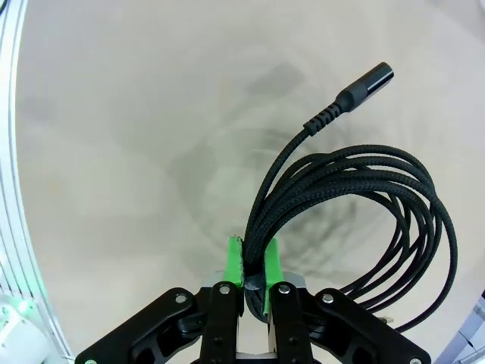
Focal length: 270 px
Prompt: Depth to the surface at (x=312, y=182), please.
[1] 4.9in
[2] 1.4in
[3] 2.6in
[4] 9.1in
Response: [1]

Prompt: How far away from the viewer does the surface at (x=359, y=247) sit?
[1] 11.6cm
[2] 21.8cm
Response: [2]

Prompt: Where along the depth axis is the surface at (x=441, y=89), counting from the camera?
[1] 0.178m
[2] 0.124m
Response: [1]

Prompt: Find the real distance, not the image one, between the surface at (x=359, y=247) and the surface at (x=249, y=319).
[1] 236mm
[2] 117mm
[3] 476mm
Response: [2]

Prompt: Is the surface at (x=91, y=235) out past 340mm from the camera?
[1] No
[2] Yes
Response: [1]

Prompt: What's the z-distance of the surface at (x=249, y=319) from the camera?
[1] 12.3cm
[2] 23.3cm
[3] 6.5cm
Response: [2]

